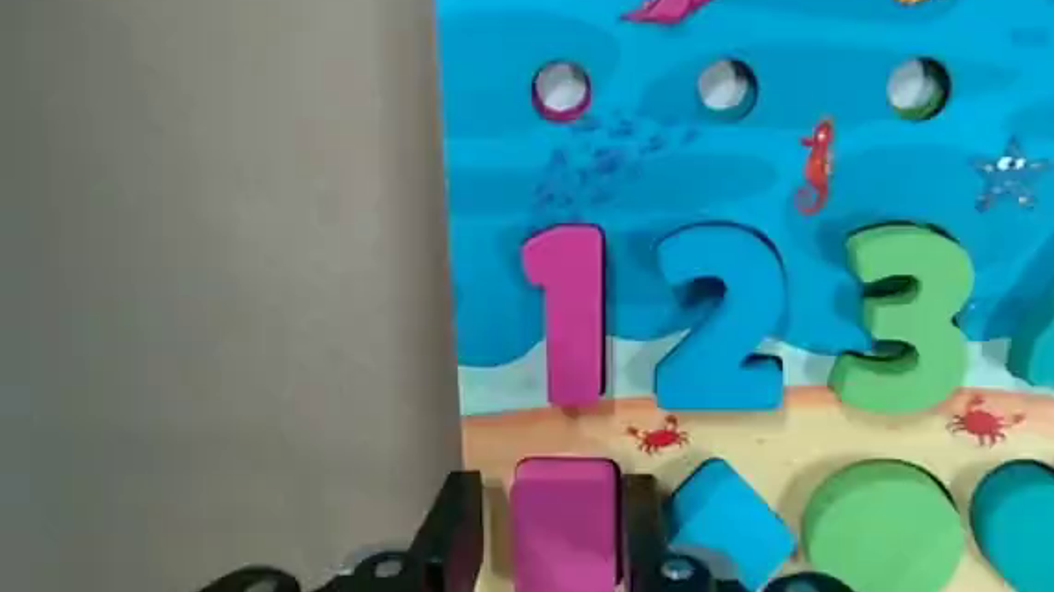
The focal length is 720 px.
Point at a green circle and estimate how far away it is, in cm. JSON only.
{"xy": [883, 530], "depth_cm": 15.5}
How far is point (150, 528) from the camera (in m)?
0.18
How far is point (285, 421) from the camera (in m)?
0.17
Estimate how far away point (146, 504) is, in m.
0.18
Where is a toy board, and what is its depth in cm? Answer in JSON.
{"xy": [814, 118], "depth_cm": 14.1}
